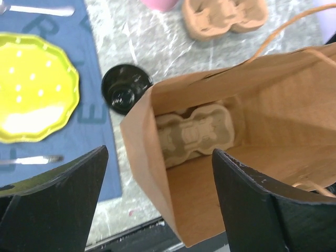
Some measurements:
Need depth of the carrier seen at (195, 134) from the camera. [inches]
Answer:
I'd estimate 17.5 inches.
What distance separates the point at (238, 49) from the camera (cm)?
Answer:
53.6 centimetres or so.
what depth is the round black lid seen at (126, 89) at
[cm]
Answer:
The round black lid seen at (126, 89) sits about 42.2 centimetres away.
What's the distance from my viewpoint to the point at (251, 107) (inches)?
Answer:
That's 16.8 inches.
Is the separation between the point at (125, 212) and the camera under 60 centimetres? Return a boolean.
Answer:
true
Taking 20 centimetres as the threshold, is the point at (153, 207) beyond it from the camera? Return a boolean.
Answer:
true
